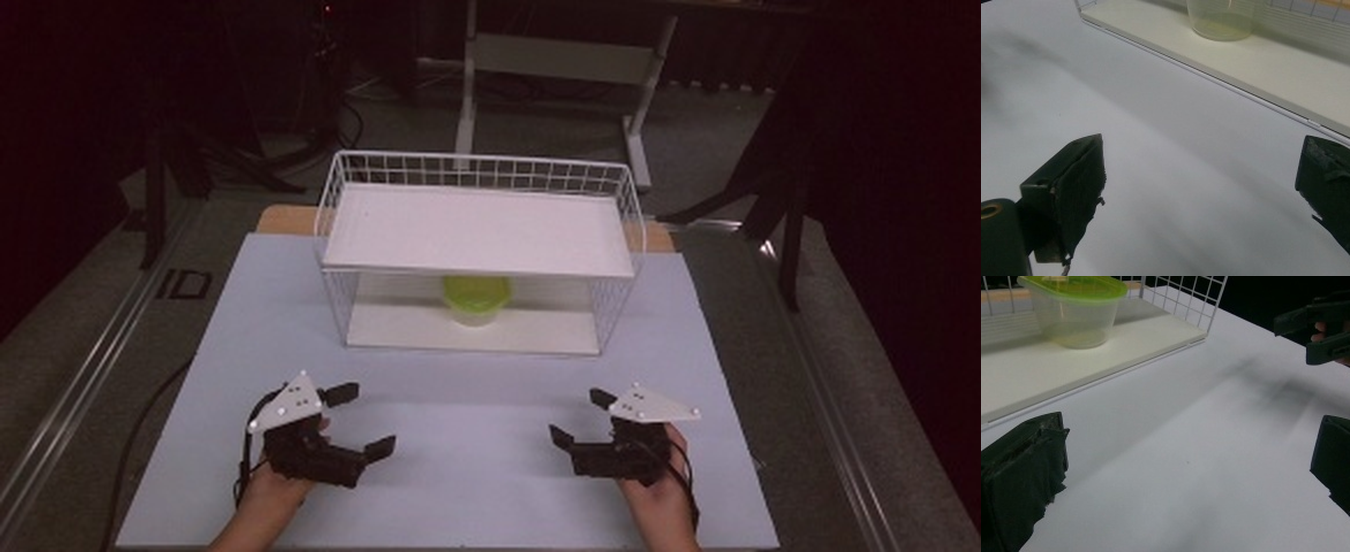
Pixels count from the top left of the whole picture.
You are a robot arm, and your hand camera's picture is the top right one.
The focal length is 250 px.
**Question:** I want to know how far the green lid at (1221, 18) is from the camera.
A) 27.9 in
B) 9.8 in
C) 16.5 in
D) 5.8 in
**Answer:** B

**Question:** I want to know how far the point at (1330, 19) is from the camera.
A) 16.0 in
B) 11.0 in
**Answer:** B

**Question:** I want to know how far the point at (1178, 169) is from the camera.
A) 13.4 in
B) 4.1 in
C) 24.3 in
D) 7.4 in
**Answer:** D

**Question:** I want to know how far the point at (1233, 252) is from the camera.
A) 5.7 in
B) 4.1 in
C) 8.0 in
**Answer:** A

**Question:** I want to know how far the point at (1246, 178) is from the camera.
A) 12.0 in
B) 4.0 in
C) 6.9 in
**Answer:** C

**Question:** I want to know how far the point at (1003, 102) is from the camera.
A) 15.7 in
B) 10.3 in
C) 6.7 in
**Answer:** B

